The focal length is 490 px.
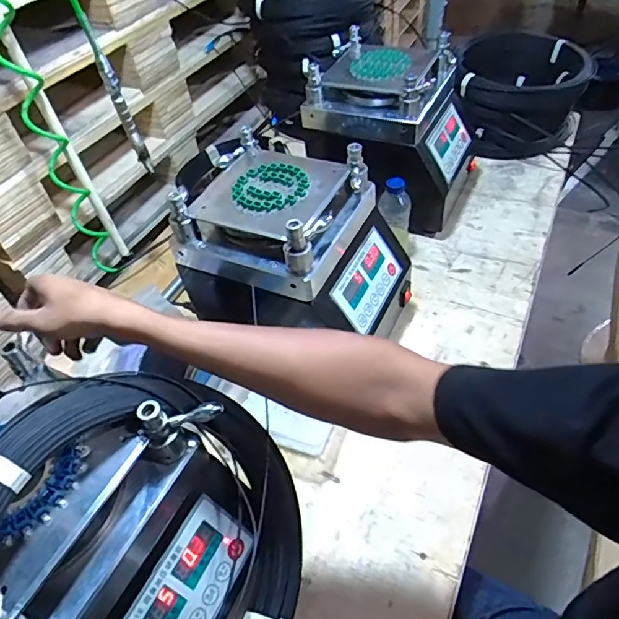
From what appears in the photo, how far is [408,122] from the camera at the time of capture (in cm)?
82.1

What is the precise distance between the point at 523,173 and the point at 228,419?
93.1cm

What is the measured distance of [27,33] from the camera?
1.094 meters

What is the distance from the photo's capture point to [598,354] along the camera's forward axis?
51.92 inches

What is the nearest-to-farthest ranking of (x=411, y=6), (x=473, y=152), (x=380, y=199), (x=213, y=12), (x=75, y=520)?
(x=75, y=520), (x=380, y=199), (x=473, y=152), (x=213, y=12), (x=411, y=6)

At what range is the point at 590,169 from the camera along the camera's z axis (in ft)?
7.630

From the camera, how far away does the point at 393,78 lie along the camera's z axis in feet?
2.760

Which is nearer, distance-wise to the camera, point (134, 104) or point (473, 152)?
point (134, 104)

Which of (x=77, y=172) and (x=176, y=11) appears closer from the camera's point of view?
(x=77, y=172)

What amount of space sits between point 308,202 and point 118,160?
592mm

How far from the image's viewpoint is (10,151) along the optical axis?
0.841 m

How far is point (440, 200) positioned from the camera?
93.2 centimetres

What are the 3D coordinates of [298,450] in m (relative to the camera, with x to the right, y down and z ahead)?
(-0.015, 0.199, 0.696)

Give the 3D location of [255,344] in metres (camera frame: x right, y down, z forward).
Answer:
(-0.045, 0.029, 0.410)

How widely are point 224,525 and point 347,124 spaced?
0.825 metres

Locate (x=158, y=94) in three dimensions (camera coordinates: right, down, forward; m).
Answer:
(-0.338, -0.481, 1.103)

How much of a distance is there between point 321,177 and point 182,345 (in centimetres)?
35.3

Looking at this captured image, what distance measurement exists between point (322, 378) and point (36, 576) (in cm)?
25.7

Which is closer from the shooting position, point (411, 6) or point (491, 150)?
point (491, 150)

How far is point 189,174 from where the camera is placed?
1.243 m

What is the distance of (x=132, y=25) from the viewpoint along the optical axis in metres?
1.003

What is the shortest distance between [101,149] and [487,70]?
967 mm

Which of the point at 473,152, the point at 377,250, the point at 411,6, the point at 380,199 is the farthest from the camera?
the point at 411,6
